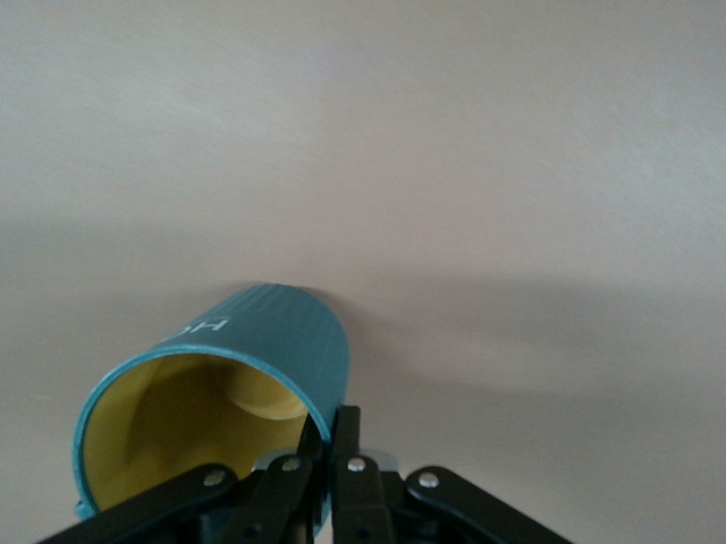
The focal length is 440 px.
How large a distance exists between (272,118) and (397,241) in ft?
0.294

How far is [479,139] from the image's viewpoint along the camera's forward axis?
22.3 centimetres

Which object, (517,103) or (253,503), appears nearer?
(253,503)

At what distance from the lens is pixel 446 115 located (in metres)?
0.221

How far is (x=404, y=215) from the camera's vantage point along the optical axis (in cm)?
23.0

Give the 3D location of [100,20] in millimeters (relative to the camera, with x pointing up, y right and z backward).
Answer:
(126, -132, -216)

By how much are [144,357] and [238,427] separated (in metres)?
0.102

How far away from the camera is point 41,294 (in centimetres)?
23.9

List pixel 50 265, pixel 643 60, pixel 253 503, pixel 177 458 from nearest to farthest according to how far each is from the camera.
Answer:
1. pixel 253 503
2. pixel 177 458
3. pixel 643 60
4. pixel 50 265

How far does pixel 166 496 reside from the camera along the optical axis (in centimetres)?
10.3

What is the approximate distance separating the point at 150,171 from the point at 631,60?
250mm

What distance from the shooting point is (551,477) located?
9.97 inches

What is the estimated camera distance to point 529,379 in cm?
24.3

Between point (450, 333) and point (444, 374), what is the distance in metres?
0.024

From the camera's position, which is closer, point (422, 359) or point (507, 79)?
point (507, 79)

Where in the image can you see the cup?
(238, 363)

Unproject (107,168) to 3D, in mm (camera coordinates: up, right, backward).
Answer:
(55, -135, -228)

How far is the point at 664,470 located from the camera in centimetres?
25.2
